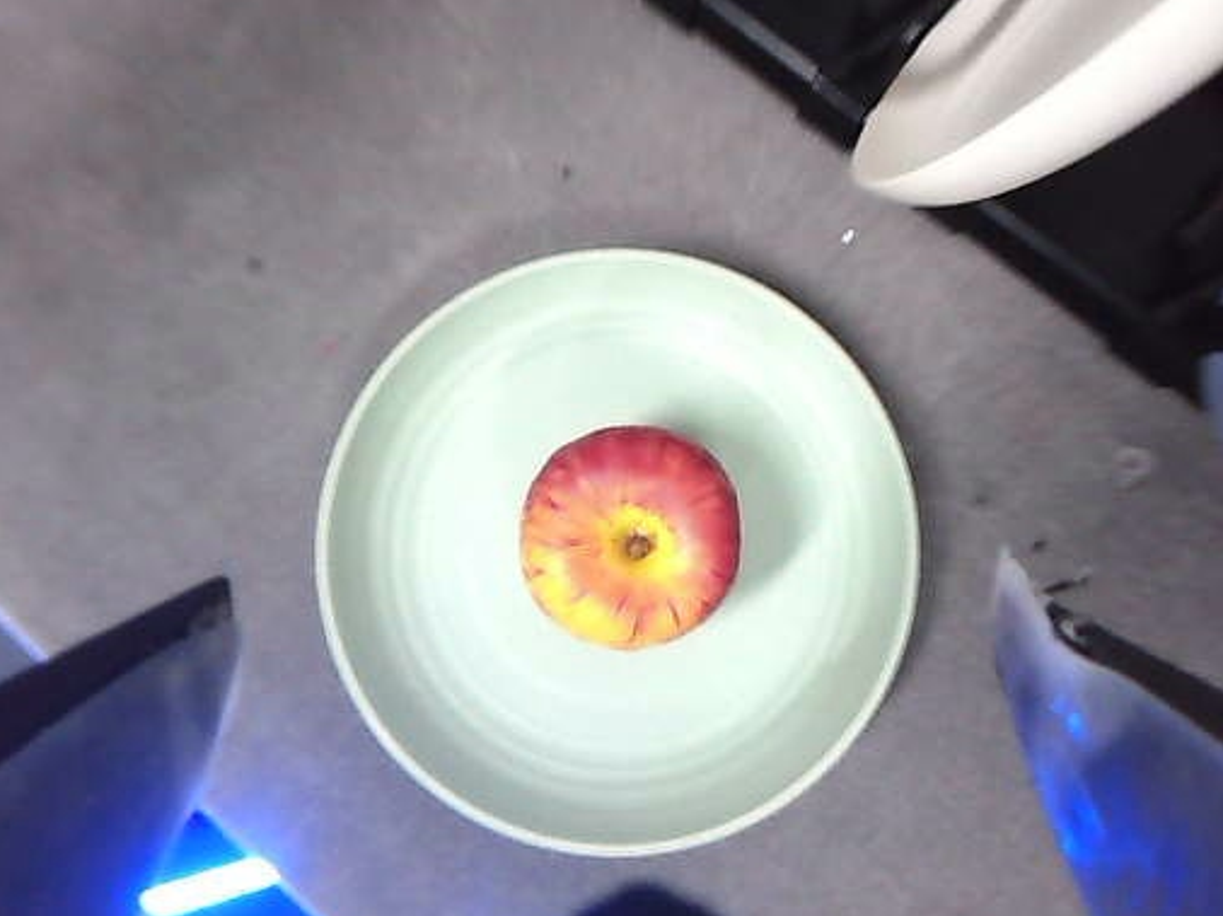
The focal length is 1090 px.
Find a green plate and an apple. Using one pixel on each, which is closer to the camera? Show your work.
Green plate: pixel (443, 624), depth: about 37.9 cm
Apple: pixel (632, 535), depth: about 32.6 cm
Compare the depths: 32.6 < 37.9
Closer: apple
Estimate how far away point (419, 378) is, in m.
0.382
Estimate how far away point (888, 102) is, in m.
0.385
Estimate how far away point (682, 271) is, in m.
0.382
